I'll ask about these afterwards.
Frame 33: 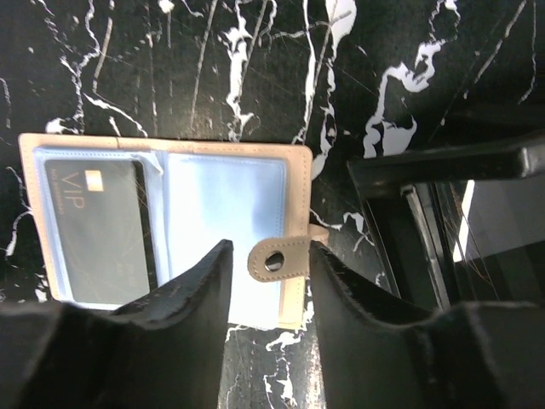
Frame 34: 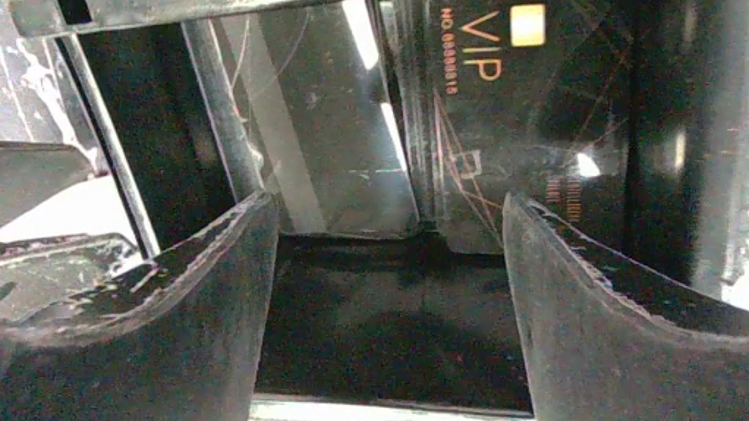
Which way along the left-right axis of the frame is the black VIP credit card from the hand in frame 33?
left
